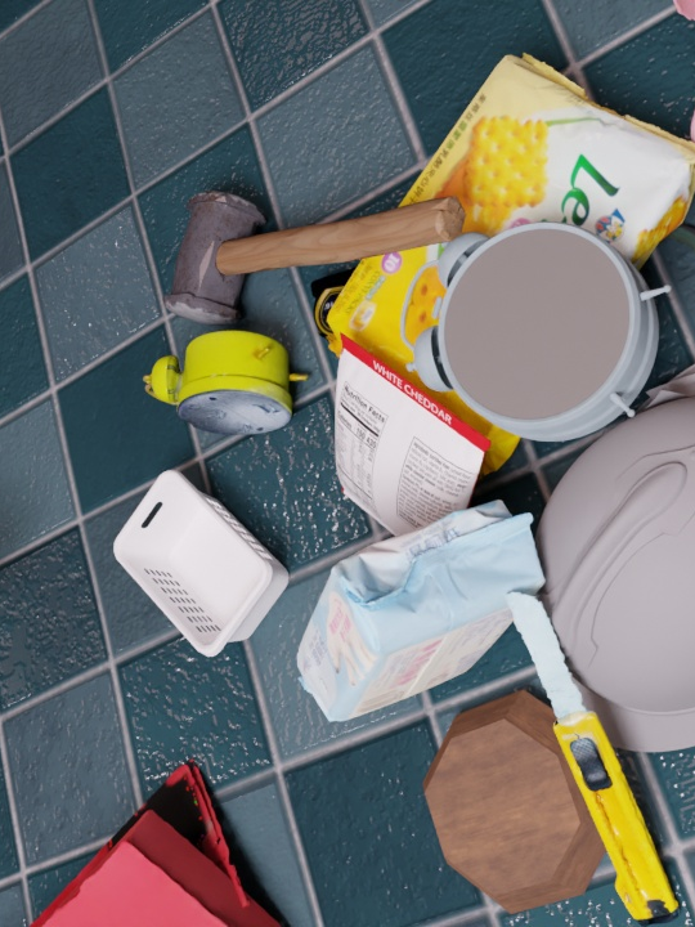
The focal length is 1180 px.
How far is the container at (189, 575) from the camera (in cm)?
85.7
